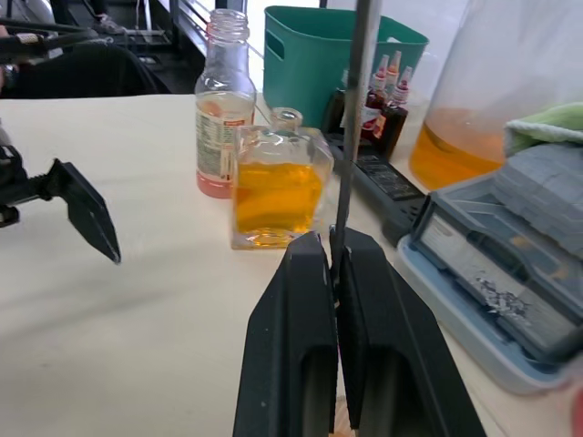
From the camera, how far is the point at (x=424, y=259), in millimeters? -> 358 mm.
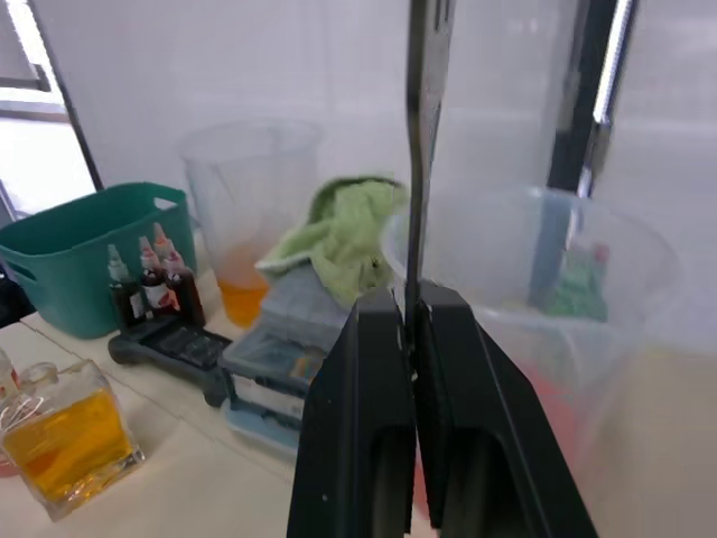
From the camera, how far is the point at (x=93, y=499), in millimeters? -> 426 mm.
